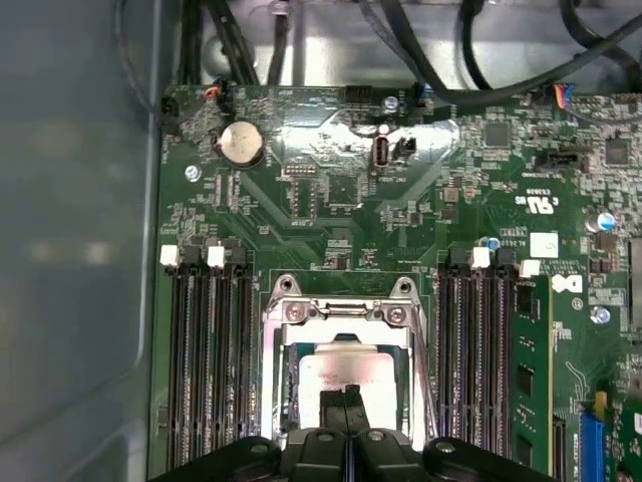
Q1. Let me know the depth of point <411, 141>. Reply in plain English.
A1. Seen from the camera, point <411, 141> lies at a depth of 18.2 cm.

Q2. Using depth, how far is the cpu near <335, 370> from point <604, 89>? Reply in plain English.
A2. The segment joining the cpu near <335, 370> and point <604, 89> has a length of 19.7 cm.

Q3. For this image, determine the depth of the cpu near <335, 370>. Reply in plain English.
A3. The camera's distance to the cpu near <335, 370> comes out to 17.7 cm.

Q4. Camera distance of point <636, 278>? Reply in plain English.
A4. The z-distance from the camera to point <636, 278> is 18.4 cm.

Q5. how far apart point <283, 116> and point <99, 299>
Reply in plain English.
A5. A string stretched from point <283, 116> to point <99, 299> would measure 11.4 cm.

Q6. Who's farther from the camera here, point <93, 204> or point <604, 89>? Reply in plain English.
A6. Of point <93, 204> and point <604, 89>, the camera is farther from point <604, 89>.

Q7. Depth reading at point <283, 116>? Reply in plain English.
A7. Point <283, 116> has a depth from the camera of 19.3 cm.

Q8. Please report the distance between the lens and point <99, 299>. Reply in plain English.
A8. In this image, the depth of point <99, 299> is roughly 14.7 cm.

